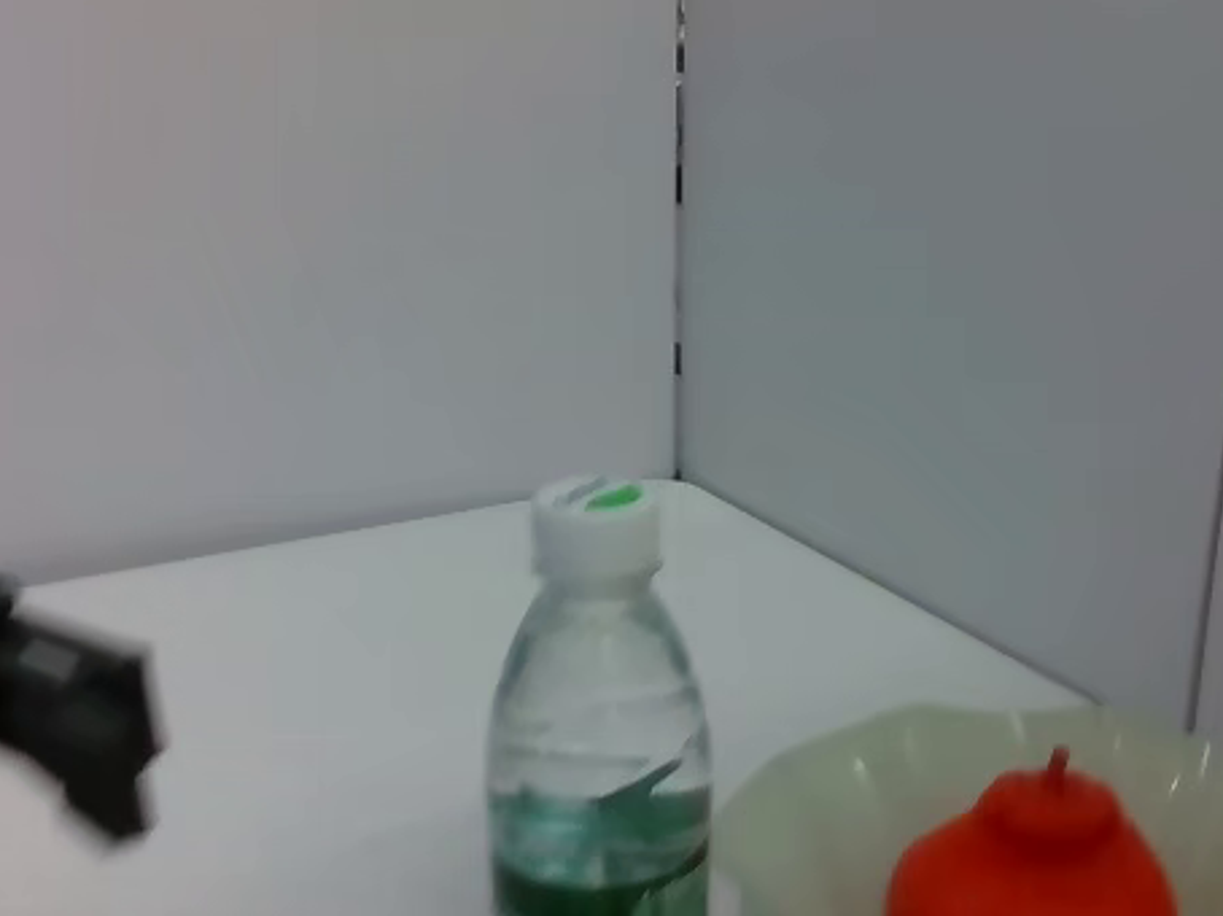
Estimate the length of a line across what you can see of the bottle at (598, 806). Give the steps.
Actual size ≈ 5.8 cm
Endpoints: (488, 806), (709, 806)
Size in pixels = 709 - 488 = 221 px
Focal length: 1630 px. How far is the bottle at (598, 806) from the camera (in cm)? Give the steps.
Depth = focal length · actual size / size in pixels = 1630 · 5.8 / 221 = 42.8 cm
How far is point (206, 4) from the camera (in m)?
0.76
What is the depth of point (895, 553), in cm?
81.6
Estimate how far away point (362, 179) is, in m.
0.83
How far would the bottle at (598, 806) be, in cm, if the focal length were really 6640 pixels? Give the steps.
Depth = focal length · actual size / size in pixels = 6640 · 5.8 / 221 = 174.3 cm
